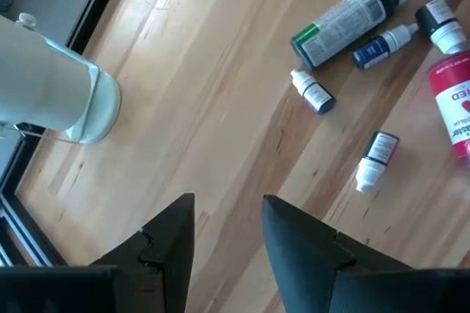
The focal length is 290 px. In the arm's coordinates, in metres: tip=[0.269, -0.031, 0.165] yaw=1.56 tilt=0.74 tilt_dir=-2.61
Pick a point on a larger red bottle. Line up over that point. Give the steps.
Larger red bottle: pixel (461, 74)
Spot straight below the gripper: (298, 225)
Error right in the image ≈ 0.119 m
Error up in the image ≈ 0.094 m
Image right, in the arm's axes = (cos(yaw), sin(yaw)) = (cos(1.56), sin(1.56)) = (0.011, 1.000)
Image up, in the arm's axes = (-sin(yaw), cos(yaw)) = (-1.000, 0.011)
Move = error right * image right + error up * image up = 0.119 * (0.011, 1.000) + 0.094 * (-1.000, 0.011) = (-0.093, 0.120) m
New position = tip + move = (0.269, -0.031) + (-0.093, 0.120) = (0.176, 0.089) m
Length of the move = sqrt((-0.093)^2 + 0.120^2) = 0.152 m
Lined up to begin with (within 0.02 m)? 0.152 >= 0.02, so no
